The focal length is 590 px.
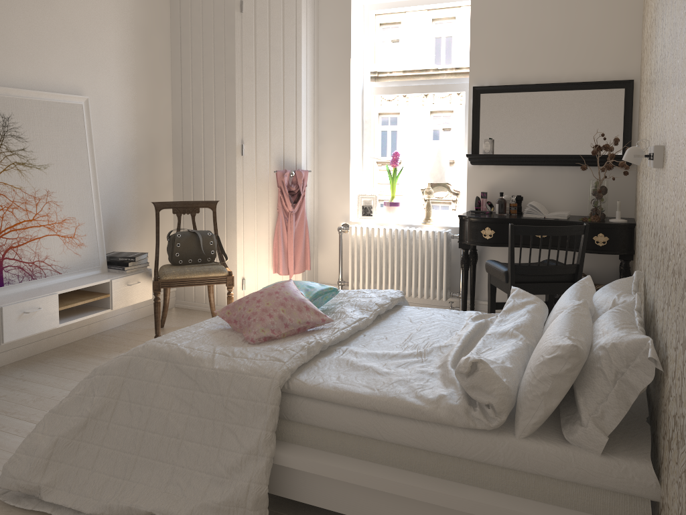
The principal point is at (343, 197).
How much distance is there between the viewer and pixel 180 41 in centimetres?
461

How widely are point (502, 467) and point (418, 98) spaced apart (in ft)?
11.3

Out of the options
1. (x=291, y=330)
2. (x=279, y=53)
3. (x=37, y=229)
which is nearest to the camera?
(x=291, y=330)

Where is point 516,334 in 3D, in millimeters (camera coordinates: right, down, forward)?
(655, 516, 2226)

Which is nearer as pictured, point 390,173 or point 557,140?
point 557,140

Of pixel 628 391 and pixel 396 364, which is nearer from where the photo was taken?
pixel 628 391

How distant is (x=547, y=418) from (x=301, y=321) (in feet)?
3.25

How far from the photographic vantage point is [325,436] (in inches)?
75.3

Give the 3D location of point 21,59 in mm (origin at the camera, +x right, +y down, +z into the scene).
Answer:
(-1895, -817, 3486)

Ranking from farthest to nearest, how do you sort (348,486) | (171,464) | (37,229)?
(37,229)
(171,464)
(348,486)

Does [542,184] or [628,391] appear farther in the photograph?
[542,184]

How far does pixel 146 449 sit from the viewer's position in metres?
2.05

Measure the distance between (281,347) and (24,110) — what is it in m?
2.36

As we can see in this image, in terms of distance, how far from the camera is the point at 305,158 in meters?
4.71

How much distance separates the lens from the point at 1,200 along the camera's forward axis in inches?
130

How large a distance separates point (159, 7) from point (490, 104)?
260 cm

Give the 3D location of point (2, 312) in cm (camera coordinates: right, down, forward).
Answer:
(-177, 59, 307)

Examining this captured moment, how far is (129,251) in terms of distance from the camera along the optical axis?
4.32 meters

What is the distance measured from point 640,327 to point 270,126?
3.27 m

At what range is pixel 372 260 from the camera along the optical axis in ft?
15.0

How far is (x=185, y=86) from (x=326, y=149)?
3.99 feet

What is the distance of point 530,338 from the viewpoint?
224cm

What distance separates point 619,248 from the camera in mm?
3631
